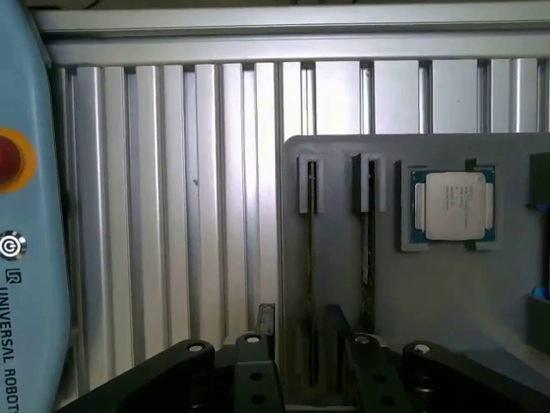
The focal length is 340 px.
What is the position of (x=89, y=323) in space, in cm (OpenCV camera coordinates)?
(-12.8, 7.8, 23.3)

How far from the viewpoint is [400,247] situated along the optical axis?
0.222 metres

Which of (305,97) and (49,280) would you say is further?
(305,97)

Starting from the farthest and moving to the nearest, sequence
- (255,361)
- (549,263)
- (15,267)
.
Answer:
(549,263) > (15,267) > (255,361)

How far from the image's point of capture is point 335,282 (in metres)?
0.223

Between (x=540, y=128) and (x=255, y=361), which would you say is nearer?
(x=255, y=361)

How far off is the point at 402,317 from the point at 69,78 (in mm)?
280

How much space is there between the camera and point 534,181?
0.215m

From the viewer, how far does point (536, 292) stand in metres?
0.221

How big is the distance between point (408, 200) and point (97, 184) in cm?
20.7

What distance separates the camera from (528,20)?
22.4cm

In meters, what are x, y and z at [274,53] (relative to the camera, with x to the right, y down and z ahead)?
(0.000, -0.105, 0.226)

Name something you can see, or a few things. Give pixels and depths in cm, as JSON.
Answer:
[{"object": "ram", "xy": [311, 258], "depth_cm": 22.1}, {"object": "processor", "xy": [450, 204], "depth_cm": 20.8}, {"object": "pale blue cover", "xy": [26, 258], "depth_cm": 19.5}, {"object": "grey holder", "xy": [429, 301], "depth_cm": 22.3}]

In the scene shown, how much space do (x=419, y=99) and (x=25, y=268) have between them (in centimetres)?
27.0

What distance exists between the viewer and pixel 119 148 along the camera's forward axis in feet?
0.753

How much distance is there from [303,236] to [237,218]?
0.046 meters

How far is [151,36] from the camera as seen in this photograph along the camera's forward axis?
0.765 ft

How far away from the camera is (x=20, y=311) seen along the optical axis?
0.647ft
